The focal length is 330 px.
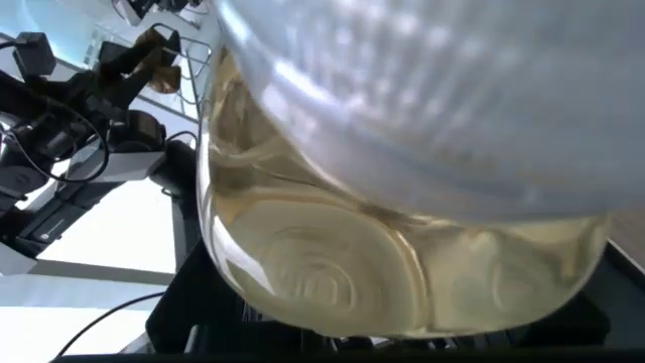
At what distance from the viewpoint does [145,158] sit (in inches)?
18.70
